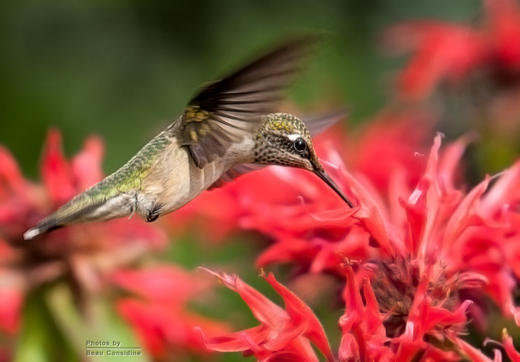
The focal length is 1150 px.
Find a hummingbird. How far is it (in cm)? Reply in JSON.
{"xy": [209, 146], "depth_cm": 30.6}
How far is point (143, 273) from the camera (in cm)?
35.2
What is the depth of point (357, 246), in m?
0.30
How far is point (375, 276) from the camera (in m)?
0.29
